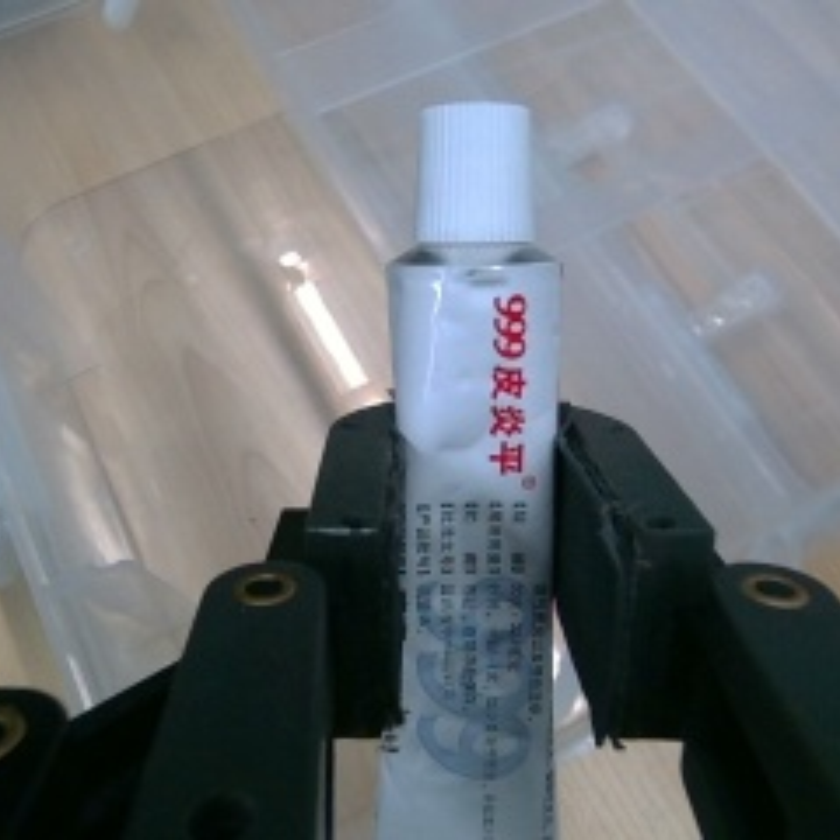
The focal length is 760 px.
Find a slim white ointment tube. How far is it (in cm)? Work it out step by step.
Position in the image: (467, 754)
Opposite edges: (406, 470), (550, 471)
Span in pixels = √((550 − 406)² + (471 − 470)²) = 144 px
Physical span ≈ 1.8 cm
Distance = focal length × physical span / span in pixels = 760 × 1.8 / 144 = 9.5 cm
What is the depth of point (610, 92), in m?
0.396
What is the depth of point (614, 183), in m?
0.373
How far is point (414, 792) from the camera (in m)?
0.095
